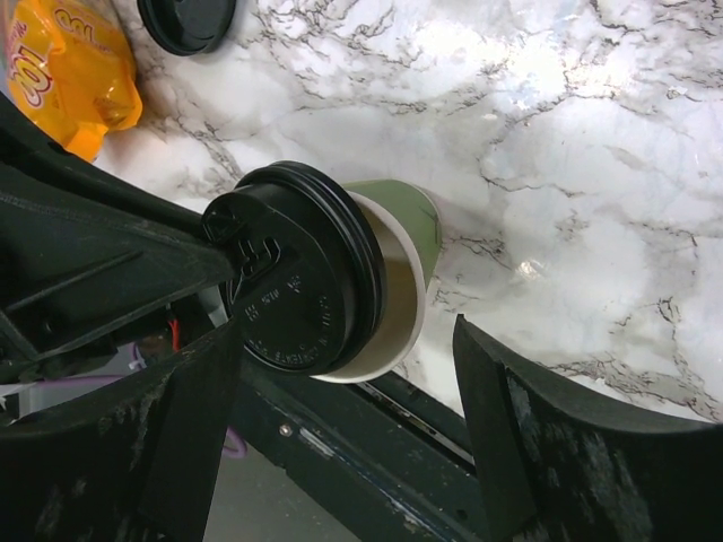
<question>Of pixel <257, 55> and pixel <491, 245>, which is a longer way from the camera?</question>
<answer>pixel <257, 55></answer>
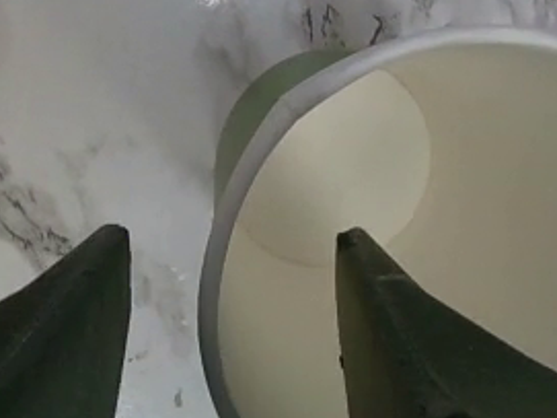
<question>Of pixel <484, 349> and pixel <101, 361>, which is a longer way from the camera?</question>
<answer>pixel <101, 361></answer>
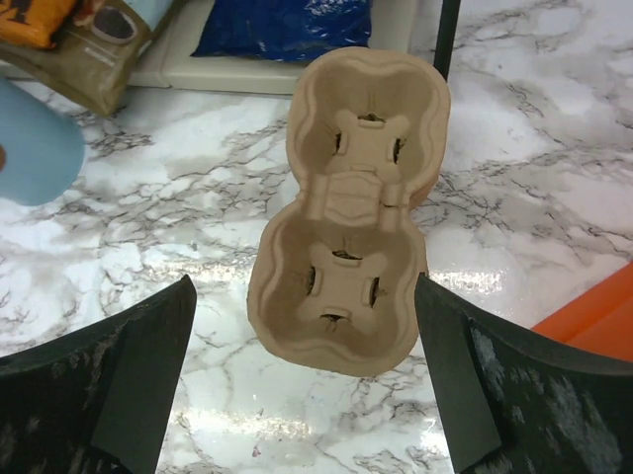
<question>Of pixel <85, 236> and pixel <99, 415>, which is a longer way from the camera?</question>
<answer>pixel <85, 236></answer>
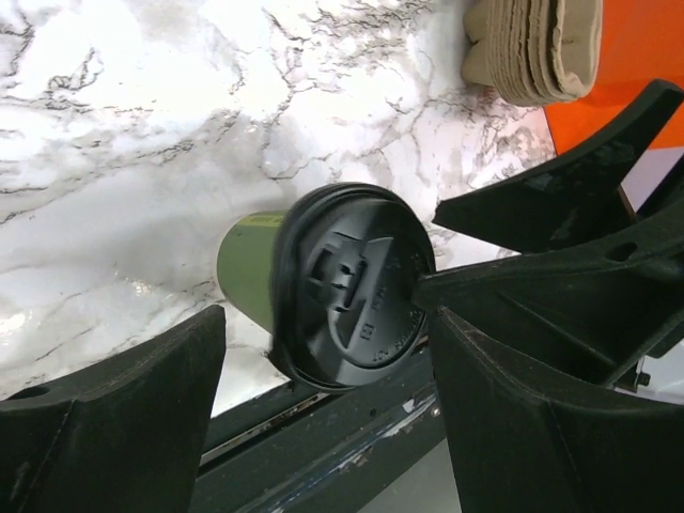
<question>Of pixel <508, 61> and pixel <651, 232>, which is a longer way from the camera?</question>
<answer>pixel <508, 61></answer>
